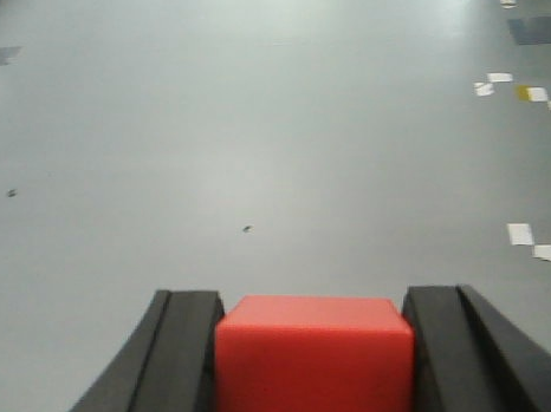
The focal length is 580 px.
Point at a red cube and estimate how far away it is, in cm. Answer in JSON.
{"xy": [315, 371], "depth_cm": 10.1}
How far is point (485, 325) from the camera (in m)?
0.102
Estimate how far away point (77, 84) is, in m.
2.007
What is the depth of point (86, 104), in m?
1.908
